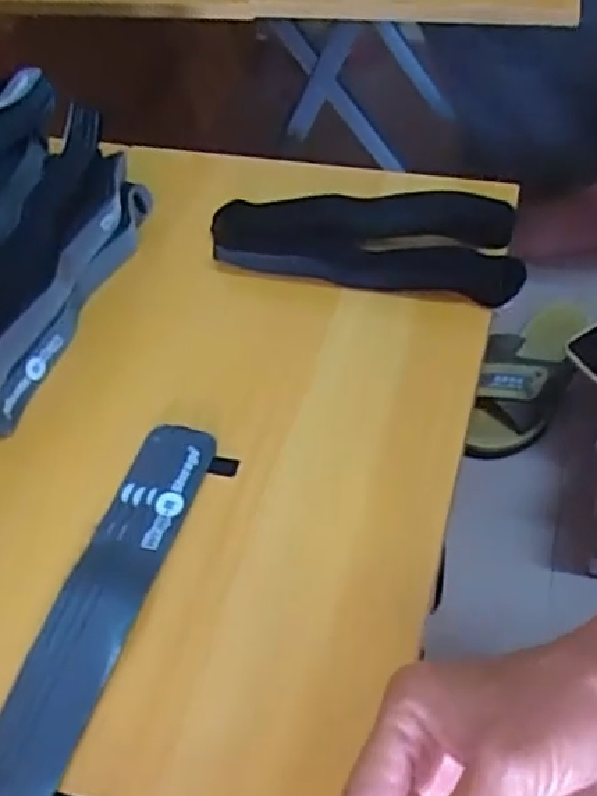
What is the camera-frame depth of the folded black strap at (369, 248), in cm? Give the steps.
Edges: (211, 224), (527, 270)
Physical size across the line of sight: about 20.5 cm
Size in pixels = sqrt((527 - 211)^2 + (270 - 224)^2) = 319 px
Focal length: about 790 px
Distance from the camera = focal length * physical size / size in pixels = 790 * 20.5 / 319 = 50.8 cm
